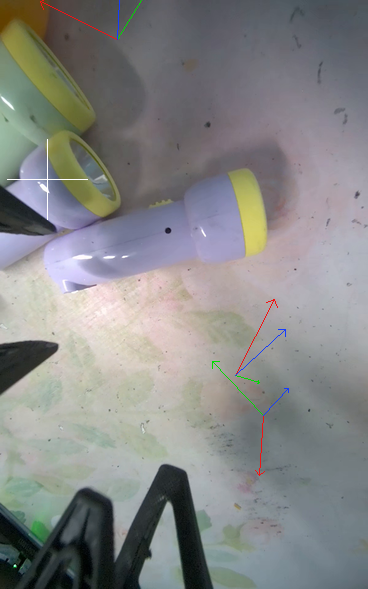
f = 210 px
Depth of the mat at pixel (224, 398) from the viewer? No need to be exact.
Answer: Close to 171 millimeters.
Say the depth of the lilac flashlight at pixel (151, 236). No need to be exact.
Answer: Looks like 110 millimeters.
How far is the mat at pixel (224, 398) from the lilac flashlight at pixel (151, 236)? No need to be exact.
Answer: About 144 millimeters apart.
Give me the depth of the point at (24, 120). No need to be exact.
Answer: It's roughly 104 millimeters from the lens.
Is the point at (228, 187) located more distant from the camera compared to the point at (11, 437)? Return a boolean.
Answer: False
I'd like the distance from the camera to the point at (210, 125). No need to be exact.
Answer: 124 millimeters from the camera.
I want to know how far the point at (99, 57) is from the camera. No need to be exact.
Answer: 122 millimeters from the camera.
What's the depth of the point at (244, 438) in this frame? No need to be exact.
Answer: 178 millimeters or so.
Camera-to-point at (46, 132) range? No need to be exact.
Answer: The camera is 109 millimeters from the point at (46, 132).
